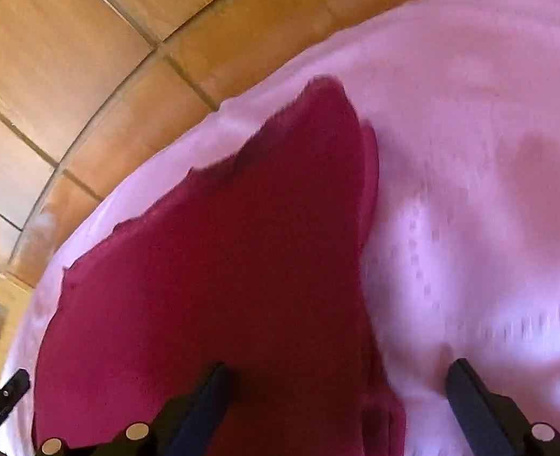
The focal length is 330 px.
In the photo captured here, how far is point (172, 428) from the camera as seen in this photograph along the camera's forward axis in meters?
0.071

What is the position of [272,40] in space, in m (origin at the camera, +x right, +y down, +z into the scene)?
(-0.022, -0.260, 0.403)

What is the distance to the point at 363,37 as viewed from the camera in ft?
0.954

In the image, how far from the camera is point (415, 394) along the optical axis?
8.9 cm

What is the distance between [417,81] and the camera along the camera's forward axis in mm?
202

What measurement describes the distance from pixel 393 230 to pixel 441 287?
36 mm

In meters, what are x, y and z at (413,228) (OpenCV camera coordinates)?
(0.055, -0.001, 0.129)

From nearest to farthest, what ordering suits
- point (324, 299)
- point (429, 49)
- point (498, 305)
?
1. point (498, 305)
2. point (324, 299)
3. point (429, 49)

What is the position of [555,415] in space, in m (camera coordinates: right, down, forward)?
(0.078, 0.052, 0.057)

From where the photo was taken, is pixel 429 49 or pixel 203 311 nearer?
pixel 203 311

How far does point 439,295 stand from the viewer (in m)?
0.104

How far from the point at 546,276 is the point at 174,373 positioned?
0.163 metres

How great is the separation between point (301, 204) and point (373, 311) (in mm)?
60

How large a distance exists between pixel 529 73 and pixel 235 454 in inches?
10.17

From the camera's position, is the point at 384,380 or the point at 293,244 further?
the point at 293,244

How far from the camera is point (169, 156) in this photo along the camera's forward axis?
409 mm

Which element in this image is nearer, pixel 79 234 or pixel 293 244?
pixel 293 244

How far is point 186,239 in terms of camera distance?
196 mm

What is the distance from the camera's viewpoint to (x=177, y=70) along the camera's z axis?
0.444 metres

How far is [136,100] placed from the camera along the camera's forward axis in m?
0.481

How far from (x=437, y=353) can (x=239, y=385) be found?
7.5 cm

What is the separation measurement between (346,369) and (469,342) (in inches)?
1.65

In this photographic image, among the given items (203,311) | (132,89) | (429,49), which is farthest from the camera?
(132,89)
